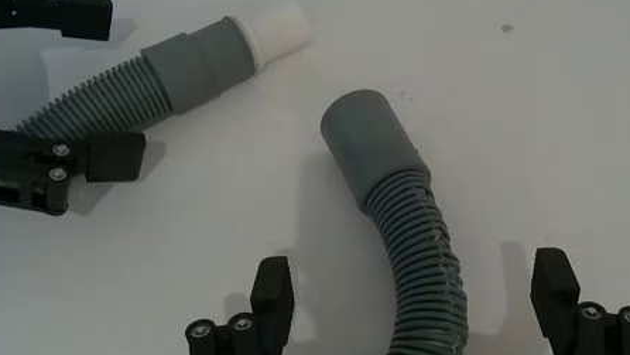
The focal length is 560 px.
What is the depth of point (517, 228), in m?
0.181
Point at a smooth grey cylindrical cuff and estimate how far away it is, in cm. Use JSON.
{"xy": [369, 143], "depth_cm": 16.7}
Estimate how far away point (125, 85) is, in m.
0.184
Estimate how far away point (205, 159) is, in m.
0.195
